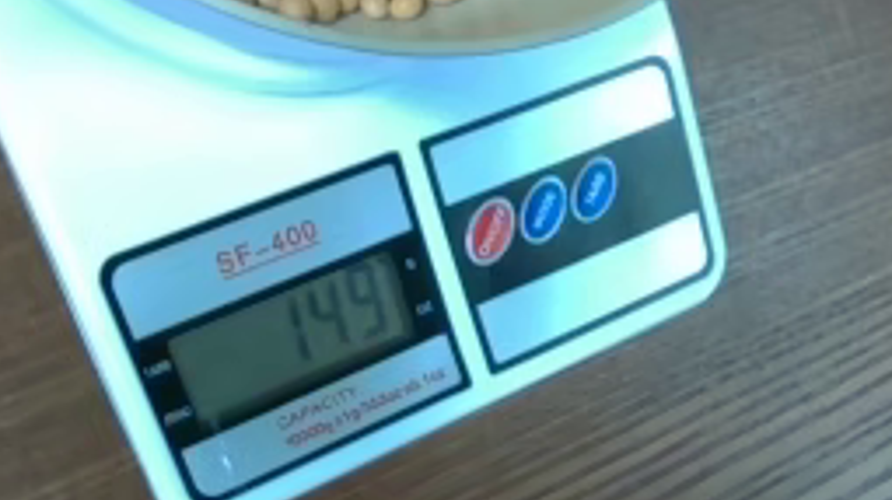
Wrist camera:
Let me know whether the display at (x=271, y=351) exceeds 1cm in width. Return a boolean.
True
